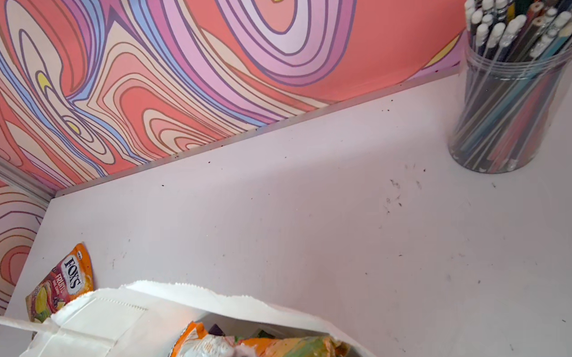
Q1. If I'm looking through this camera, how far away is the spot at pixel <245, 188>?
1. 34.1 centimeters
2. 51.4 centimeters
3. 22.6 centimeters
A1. 2.

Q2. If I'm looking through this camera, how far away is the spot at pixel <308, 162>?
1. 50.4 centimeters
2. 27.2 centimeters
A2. 1.

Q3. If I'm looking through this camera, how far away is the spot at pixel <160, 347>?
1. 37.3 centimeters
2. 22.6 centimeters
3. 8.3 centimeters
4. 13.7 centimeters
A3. 2.

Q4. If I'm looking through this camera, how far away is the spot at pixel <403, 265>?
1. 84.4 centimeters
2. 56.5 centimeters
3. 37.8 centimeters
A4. 3.

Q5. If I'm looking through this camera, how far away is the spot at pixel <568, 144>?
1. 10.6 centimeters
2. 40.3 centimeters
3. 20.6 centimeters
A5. 2.

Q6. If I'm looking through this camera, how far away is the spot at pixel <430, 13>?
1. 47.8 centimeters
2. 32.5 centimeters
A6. 1.

